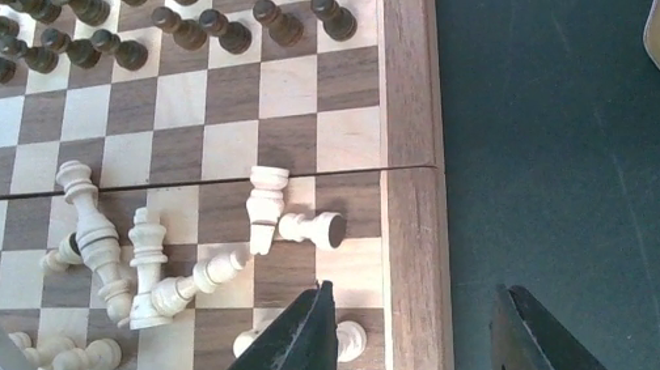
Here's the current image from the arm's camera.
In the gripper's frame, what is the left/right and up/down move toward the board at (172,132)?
left 12.1 centimetres, then down 4.0 centimetres

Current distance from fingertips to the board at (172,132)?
20.5 centimetres

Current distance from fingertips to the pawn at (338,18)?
16.6 centimetres

